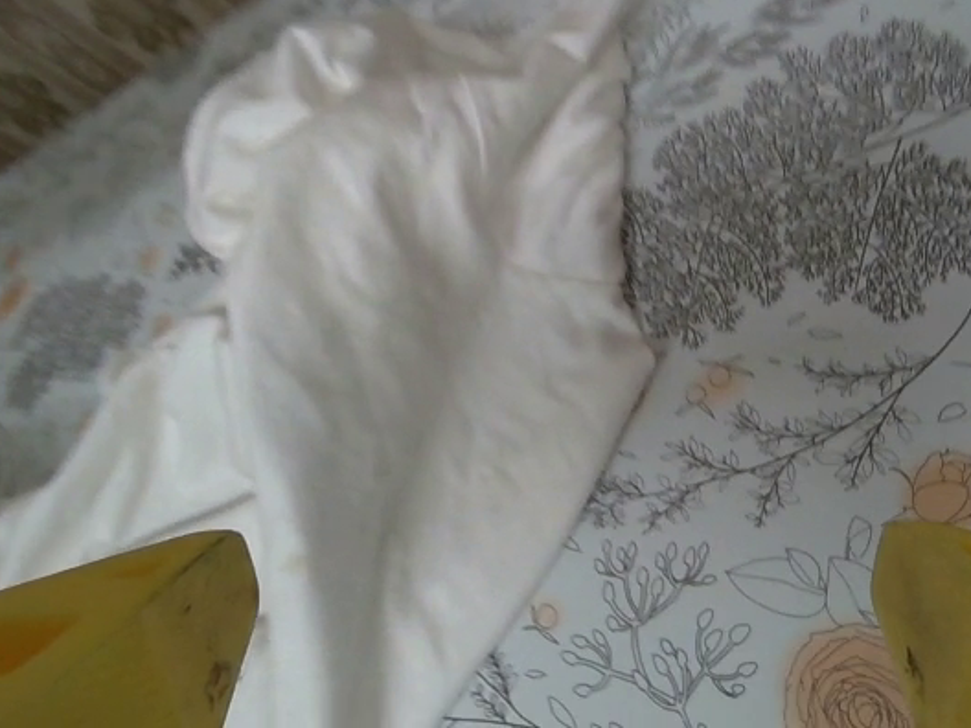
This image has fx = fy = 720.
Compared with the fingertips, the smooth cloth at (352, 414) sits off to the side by 2.5 inches left.
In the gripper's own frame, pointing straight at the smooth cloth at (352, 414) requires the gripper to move down.
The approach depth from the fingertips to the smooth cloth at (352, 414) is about 4.5 inches.
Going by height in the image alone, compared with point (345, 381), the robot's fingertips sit lower.
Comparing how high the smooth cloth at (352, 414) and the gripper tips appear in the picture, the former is higher.
